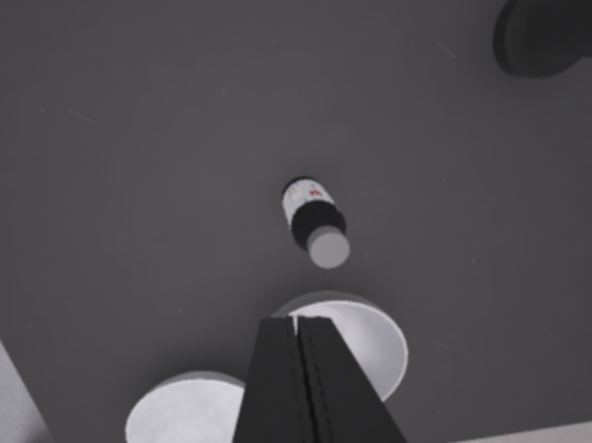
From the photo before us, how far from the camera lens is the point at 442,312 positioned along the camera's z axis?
476 mm

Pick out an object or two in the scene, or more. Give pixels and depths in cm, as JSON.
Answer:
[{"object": "bottle", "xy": [316, 221], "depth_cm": 27.9}, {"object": "bowl", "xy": [186, 426], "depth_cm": 48.8}]

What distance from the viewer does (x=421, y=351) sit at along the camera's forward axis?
49.8 cm

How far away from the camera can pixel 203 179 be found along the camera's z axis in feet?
1.173

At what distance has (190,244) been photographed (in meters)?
0.385

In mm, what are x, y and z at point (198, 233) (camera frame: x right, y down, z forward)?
(-117, 12, 381)

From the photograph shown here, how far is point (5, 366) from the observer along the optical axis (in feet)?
4.605

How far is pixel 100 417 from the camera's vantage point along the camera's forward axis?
0.468m

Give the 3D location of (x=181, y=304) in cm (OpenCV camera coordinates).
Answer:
(-14.7, 10.2, 41.5)

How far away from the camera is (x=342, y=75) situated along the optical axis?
339 mm

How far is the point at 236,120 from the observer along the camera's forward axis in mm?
339
